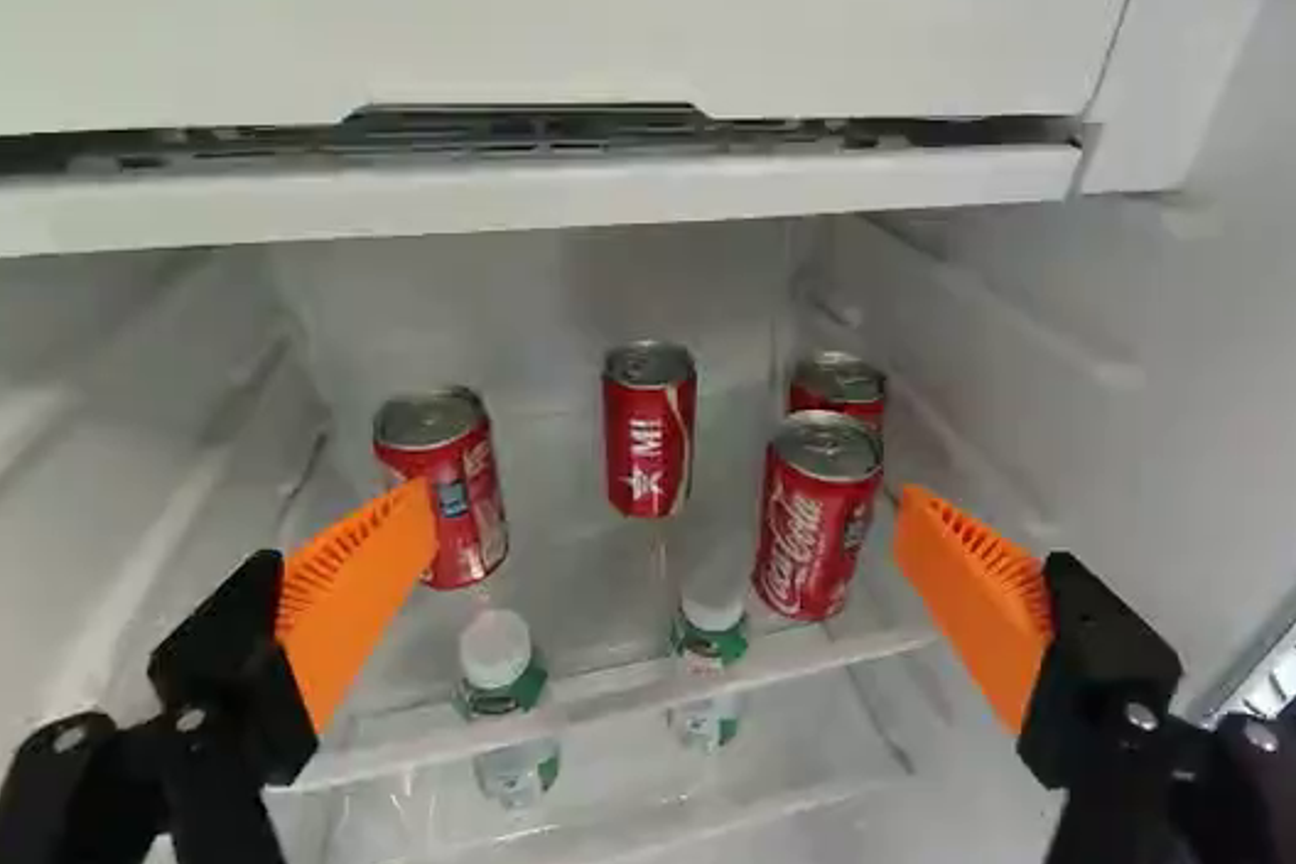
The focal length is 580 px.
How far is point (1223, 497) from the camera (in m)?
0.200
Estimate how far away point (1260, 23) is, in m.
0.172
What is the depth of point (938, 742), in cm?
36.7
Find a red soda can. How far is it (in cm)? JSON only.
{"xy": [825, 452], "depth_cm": 28.1}
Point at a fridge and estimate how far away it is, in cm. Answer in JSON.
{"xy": [312, 89], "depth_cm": 12.3}
